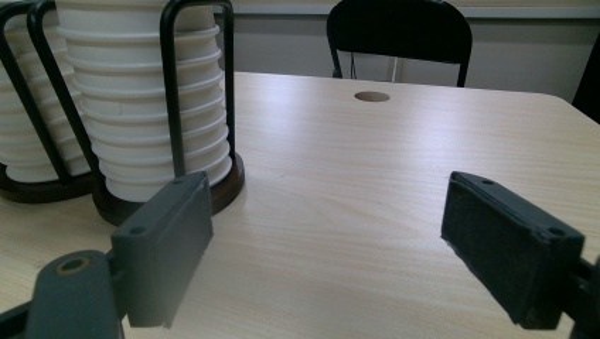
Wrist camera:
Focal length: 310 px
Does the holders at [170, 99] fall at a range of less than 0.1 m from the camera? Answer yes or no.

No.

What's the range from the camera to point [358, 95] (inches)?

Approximately 17.3 in.

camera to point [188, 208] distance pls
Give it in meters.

Approximately 0.085 m.

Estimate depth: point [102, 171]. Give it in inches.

Approximately 7.7 in.

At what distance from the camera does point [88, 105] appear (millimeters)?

Approximately 172 mm.

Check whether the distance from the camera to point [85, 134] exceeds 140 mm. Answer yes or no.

Yes.

